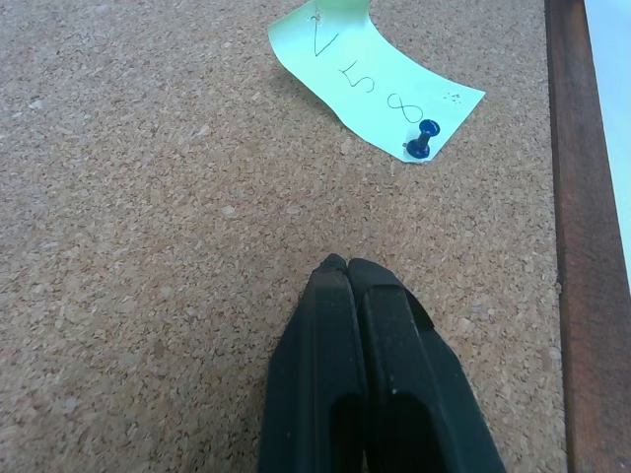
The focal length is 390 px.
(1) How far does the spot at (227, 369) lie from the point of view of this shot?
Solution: 0.091 m
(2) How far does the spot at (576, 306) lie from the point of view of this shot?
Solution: 0.104 m
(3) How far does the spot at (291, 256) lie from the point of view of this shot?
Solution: 0.109 m
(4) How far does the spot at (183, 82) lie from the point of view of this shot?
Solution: 0.147 m
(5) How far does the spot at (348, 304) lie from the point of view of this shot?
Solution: 0.073 m
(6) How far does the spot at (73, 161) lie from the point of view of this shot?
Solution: 0.123 m
